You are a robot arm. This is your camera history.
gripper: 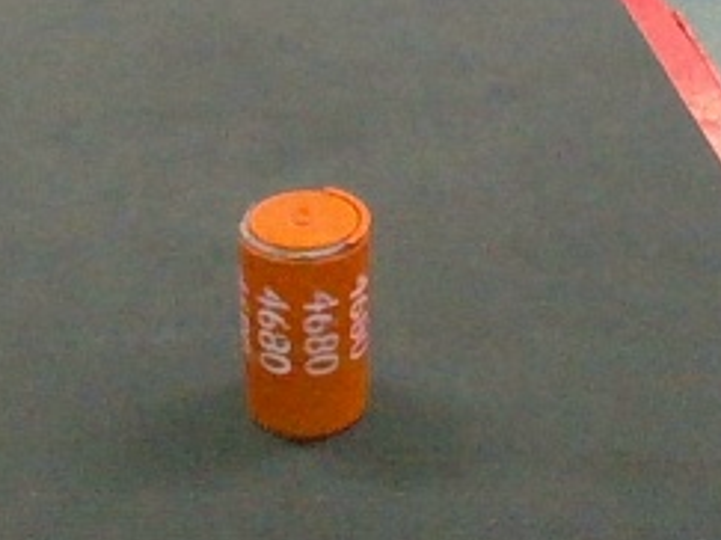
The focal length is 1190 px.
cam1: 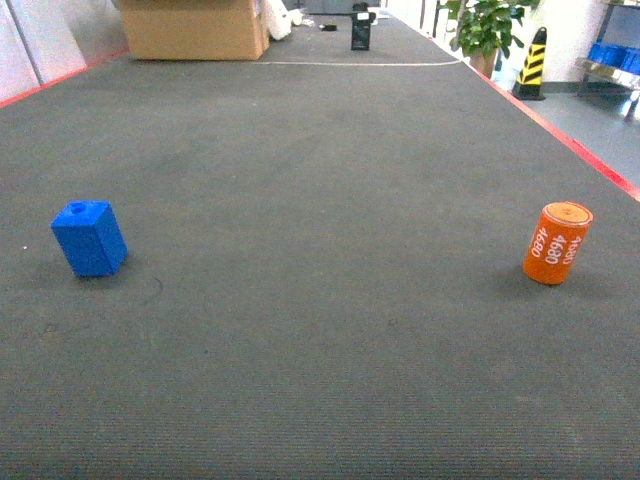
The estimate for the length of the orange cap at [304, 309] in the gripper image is 9 centimetres.
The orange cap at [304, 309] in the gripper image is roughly 4 centimetres across.
